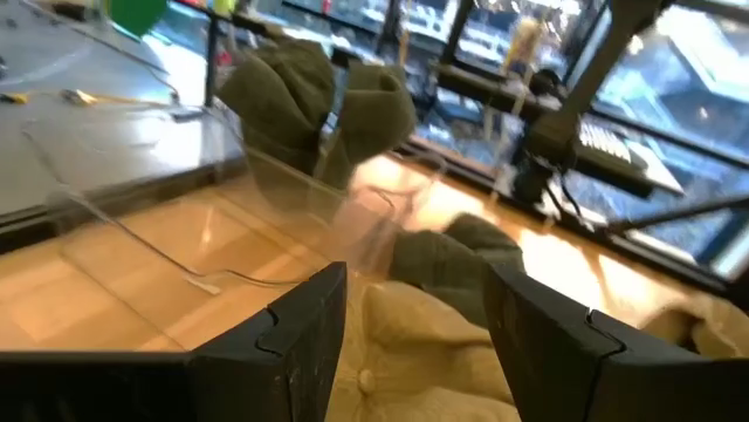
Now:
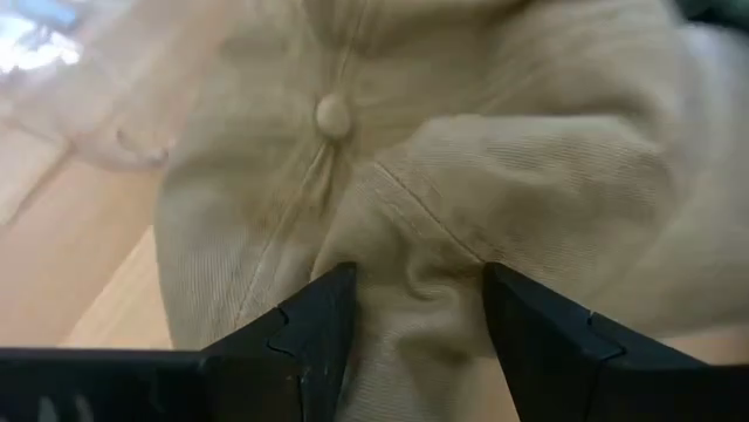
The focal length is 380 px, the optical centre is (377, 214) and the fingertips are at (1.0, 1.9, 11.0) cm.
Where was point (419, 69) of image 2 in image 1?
[412, 363]
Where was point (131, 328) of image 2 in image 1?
out of view
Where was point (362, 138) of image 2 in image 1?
[375, 391]
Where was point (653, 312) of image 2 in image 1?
out of view
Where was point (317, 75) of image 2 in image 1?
[362, 357]
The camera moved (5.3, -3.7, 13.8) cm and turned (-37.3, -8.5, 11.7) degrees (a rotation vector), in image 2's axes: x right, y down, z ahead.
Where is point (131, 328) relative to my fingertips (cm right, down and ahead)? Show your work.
Match in image 1: out of view, so can't triangulate
Depth ≈ 13.2 cm
Right of the camera ≈ -8.7 cm
Down from the camera ≈ 4.0 cm
Offset = (right, down, depth) − fingertips = (-8.7, 4.0, 13.2) − (1.0, 1.9, 11.0) = (-9.7, 2.1, 2.2) cm
If I closed now, would that point be between the fingertips? no
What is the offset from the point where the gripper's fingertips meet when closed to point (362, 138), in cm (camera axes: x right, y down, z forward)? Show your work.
Match in image 1: (375, 391)
Lens distortion: small
With the camera's turn undone = (375, 391) rotated by (37.3, 8.5, -11.7) degrees = (440, 124)
Parallax in x = 440 − 362 = 78 px
Pixels from centre = 440 − 377 = 63 px
Depth = (focal length × move right − pixels from centre × move ahead) / parallax = (380 × 5.3 − 63 × 13.8) / 78 = (2014 − 869.4) / 78 = 1144.6 / 78 = 14.7 cm
Right of the camera = (x − centre x) × depth / focal length = (362 − 377) × 14.7 / 380 = -0.6 cm
Down from the camera = (y − centre y) × depth / focal length = (138 − 214) × 14.7 / 380 = -2.9 cm
Offset = (right, down, depth) − fingertips = (-0.6, -2.9, 14.7) − (1.0, 1.9, 11.0) = (-1.6, -4.8, 3.7) cm
If I closed now, would that point be between the fingertips? no
